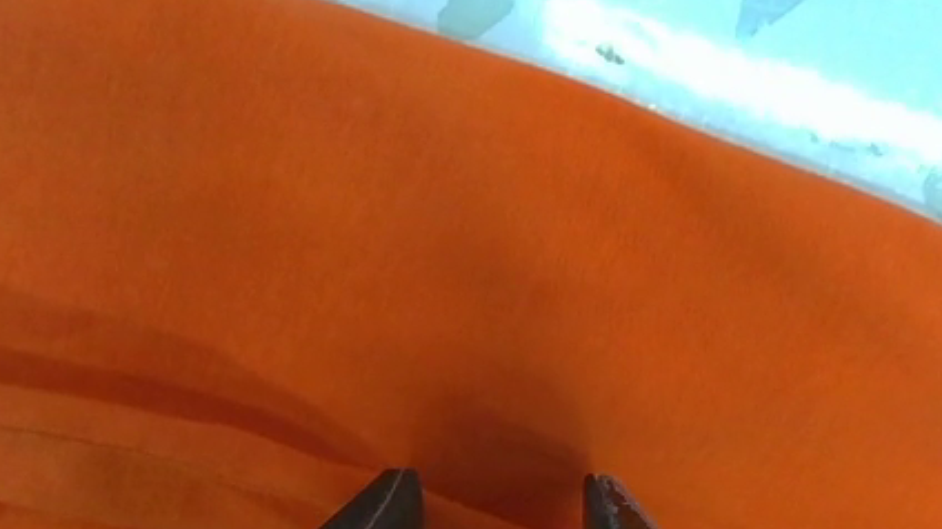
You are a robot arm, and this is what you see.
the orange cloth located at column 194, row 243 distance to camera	137 millimetres
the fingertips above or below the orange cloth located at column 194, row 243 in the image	below
